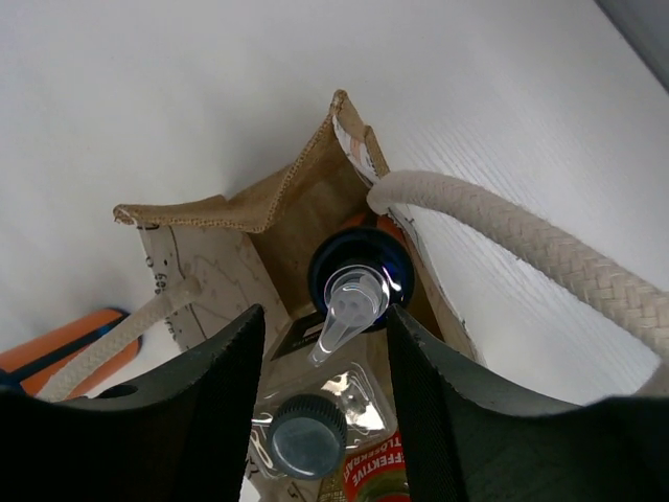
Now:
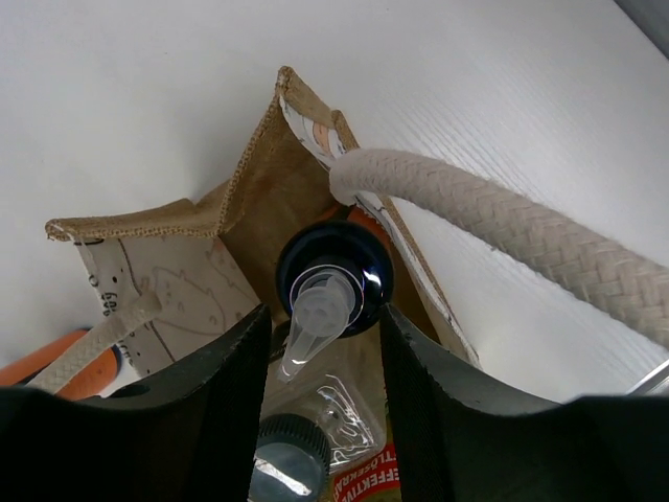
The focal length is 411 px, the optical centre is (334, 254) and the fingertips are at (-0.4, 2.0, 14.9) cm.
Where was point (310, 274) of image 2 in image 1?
[344, 272]
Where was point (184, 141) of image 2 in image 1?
[222, 142]
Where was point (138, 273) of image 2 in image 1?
[183, 259]
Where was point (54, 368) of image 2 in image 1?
[114, 335]
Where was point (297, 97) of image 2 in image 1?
[346, 116]
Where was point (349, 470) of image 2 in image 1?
[360, 451]
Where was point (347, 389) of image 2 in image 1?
[367, 376]
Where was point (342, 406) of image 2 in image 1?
[362, 390]
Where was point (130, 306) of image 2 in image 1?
[176, 288]
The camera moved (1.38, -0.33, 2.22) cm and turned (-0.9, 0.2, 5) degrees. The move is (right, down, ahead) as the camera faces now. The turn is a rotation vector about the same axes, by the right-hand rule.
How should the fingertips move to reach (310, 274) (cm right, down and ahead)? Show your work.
Same point in image 1: (344, 272)
Lens distortion: small
With the camera's turn undone = (344, 272) rotated by (0.9, -0.2, -5) degrees = (344, 265)
Shift in x = 344 − 310 = 34 px
Pixels from centre = 344 − 334 = 10 px
Depth = (focal length × move right − pixels from centre × move ahead) / shift = (411 × 1.38 − 10 × 2.22) / 34 = (567.18 − 22.2) / 34 = 544.98 / 34 = 16.0 cm
Right of the camera = (x − centre x) × depth / focal length = (310 − 334) × 16.0 / 411 = -0.9 cm
Down from the camera = (y − centre y) × depth / focal length = (274 − 254) × 16.0 / 411 = 0.8 cm
From the fingertips = (right, down, depth) − fingertips = (-0.9, 0.8, 16.0) − (-0.4, 2.0, 14.9) = (-0.5, -1.2, 1.1) cm
Between the fingers? no
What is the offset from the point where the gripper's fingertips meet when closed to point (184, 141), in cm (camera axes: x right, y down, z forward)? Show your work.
Same point in image 1: (222, 142)
Lens distortion: small
With the camera's turn undone = (222, 142) rotated by (0.9, -0.2, -5) degrees = (210, 145)
Shift in x = 210 − 184 = 26 px
Pixels from centre = 210 − 334 = -124 px
Depth = (focal length × move right − pixels from centre × move ahead) / shift = (411 × 1.38 − (-124) × 2.22) / 26 = (567.18 − (-275.28)) / 26 = 842.46 / 26 = 32.4 cm
Right of the camera = (x − centre x) × depth / focal length = (184 − 334) × 32.4 / 411 = -11.8 cm
Down from the camera = (y − centre y) × depth / focal length = (141 − 254) × 32.4 / 411 = -8.9 cm
From the fingertips = (right, down, depth) − fingertips = (-11.8, -8.9, 32.4) − (-0.4, 2.0, 14.9) = (-11.4, -10.9, 17.5) cm
Between the fingers? no
